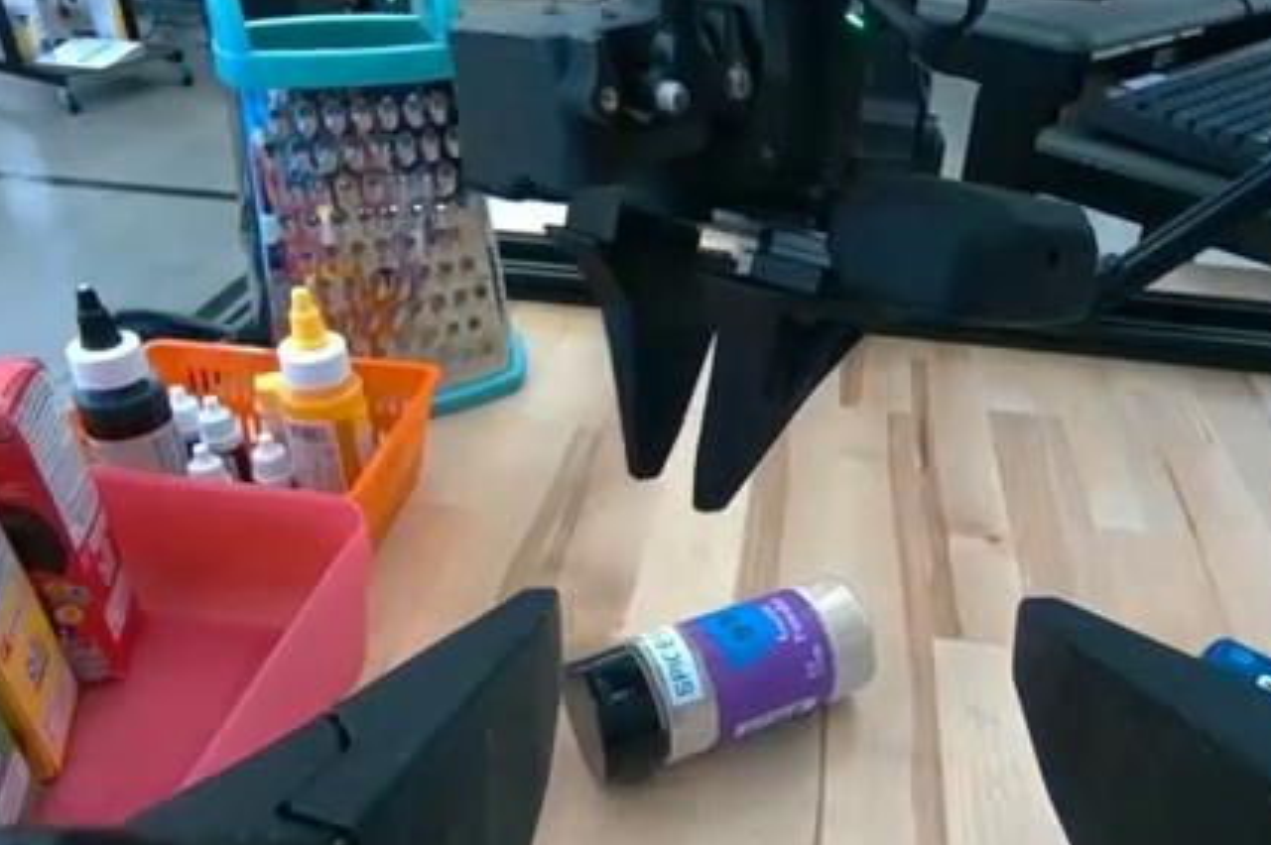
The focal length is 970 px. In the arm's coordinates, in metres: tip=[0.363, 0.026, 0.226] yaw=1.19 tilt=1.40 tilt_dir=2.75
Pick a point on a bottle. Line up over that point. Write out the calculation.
Bottle: pixel (322, 394)
Going straight down, the gripper lands: below the picture
Offset right in the picture ~ -0.166 m
Offset up in the picture ~ 0.278 m
Picture right, in the arm's axes = (cos(yaw), sin(yaw)) = (cos(1.19), sin(1.19)) = (0.372, 0.928)
Picture up, in the arm's axes = (-sin(yaw), cos(yaw)) = (-0.928, 0.372)
Move = offset right * picture right + offset up * picture up = -0.166 * (0.372, 0.928) + 0.278 * (-0.928, 0.372) = (-0.320, -0.051) m
Goal = tip + move = (0.363, 0.026) + (-0.320, -0.051) = (0.043, -0.025) m
Length of the move = sqrt((-0.320)**2 + (-0.051)**2) = 0.324 m
Already lined up (within 0.02 m)? 0.324 >= 0.02, so no
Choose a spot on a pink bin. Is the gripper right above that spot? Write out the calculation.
Pink bin: pixel (242, 557)
Going straight down, the gripper lands: below the picture
Offset right in the picture ~ -0.191 m
Offset up in the picture ~ 0.235 m
Picture right, in the arm's axes = (cos(yaw), sin(yaw)) = (cos(1.19), sin(1.19)) = (0.372, 0.928)
Picture up, in the arm's axes = (-sin(yaw), cos(yaw)) = (-0.928, 0.372)
Move = offset right * picture right + offset up * picture up = -0.191 * (0.372, 0.928) + 0.235 * (-0.928, 0.372) = (-0.289, -0.090) m
Goal = tip + move = (0.363, 0.026) + (-0.289, -0.090) = (0.074, -0.064) m
Length of the move = sqrt((-0.289)**2 + (-0.090)**2) = 0.303 m
Lined up (within 0.02 m)? 0.303 >= 0.02, so no
